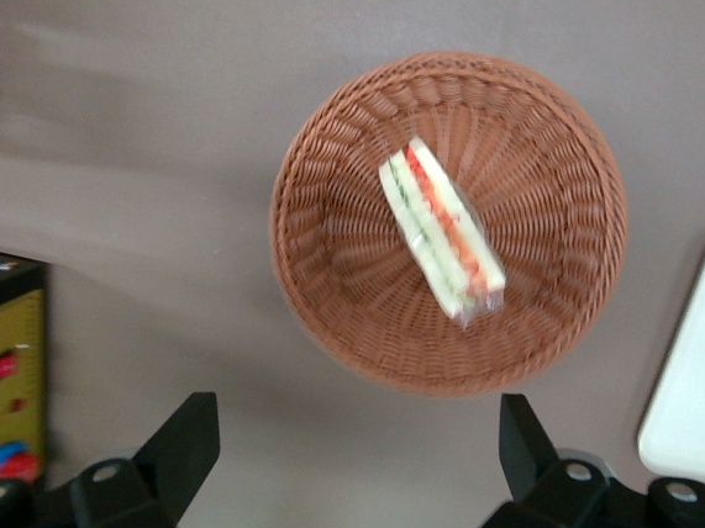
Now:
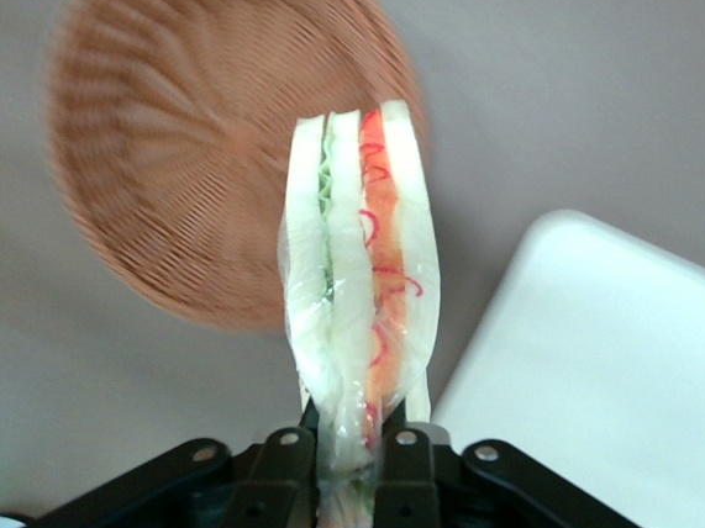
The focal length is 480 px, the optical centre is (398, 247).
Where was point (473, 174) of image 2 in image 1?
[647, 210]
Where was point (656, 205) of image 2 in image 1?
out of view
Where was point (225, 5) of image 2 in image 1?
[404, 115]
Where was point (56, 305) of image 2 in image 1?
[276, 404]
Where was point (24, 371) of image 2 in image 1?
[256, 466]
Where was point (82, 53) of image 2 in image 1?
[294, 191]
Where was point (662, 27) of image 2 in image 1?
out of view
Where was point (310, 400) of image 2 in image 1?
on the gripper
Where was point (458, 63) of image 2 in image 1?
[621, 118]
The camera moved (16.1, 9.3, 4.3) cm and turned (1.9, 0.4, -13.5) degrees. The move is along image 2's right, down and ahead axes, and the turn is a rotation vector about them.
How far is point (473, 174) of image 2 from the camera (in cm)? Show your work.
Match in image 1: (647, 210)
Lens distortion: small
Without the rotation = (647, 210) rotated by (-1.9, -0.4, 13.5) degrees = (643, 284)
Disparity in x = 643 − 473 = 170 px
Pixels from centre = 643 − 398 = 245 px
Depth = (focal length × move right − pixels from centre × move ahead) ÷ disparity = (480 × 16.1 − 245 × 4.3) ÷ 170 = (7728 − 1053.5) ÷ 170 = 6674.5 ÷ 170 = 39.3 cm
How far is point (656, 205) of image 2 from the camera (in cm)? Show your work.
Match in image 1: out of view, so can't triangulate
Estimated depth ≈ 37.7 cm
